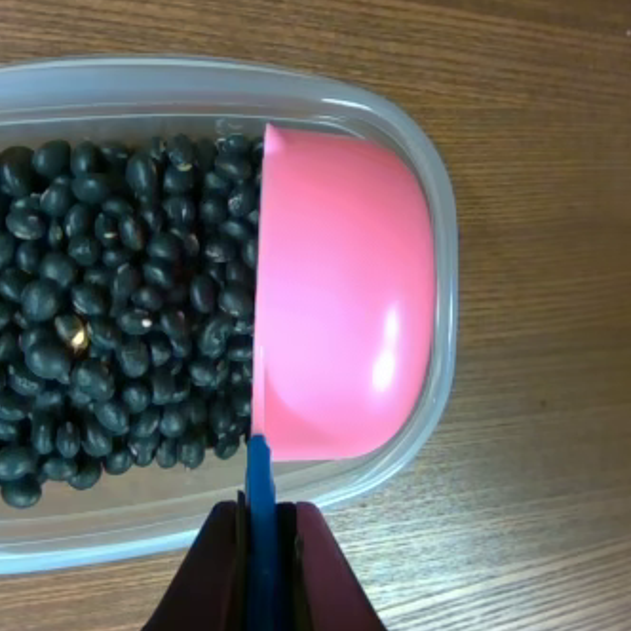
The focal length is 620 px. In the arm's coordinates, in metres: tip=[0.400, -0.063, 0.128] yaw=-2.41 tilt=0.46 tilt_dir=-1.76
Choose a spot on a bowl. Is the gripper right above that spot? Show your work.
Bowl: at (128, 99)
Going straight down, the gripper lands at: (162, 392)
Error right in the image ≈ -0.008 m
Error up in the image ≈ 0.073 m
Image right, in the arm's axes = (cos(yaw), sin(yaw)) = (cos(-2.41), sin(-2.41)) = (-0.744, -0.668)
Image up, in the arm's axes = (-sin(yaw), cos(yaw)) = (0.668, -0.744)
Move = error right × image right + error up × image up = -0.008 × (-0.744, -0.668) + 0.073 × (0.668, -0.744) = (0.055, -0.049) m
New position = tip + move = (0.400, -0.063) + (0.055, -0.049) = (0.455, -0.112) m
Distance to move = √(0.055² + (-0.049)²) = 0.074 m
Lined up (within 0.02 m)? 0.074 ≥ 0.02, so no
